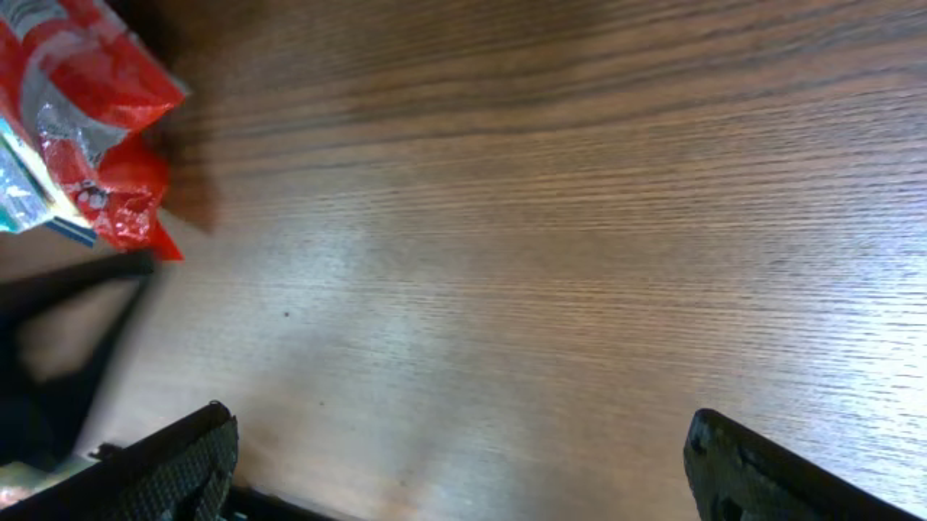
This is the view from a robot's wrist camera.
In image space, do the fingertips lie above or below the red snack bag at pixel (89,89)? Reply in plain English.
The fingertips appear below the red snack bag at pixel (89,89) in the picture.
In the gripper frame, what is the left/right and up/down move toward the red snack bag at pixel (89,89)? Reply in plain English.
Go 5.9 inches left and 2.2 inches up.
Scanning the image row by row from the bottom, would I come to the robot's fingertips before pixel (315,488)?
No.
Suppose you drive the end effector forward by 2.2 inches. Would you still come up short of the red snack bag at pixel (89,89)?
Yes.
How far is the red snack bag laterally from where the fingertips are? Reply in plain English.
For the red snack bag: 5.9 inches left.
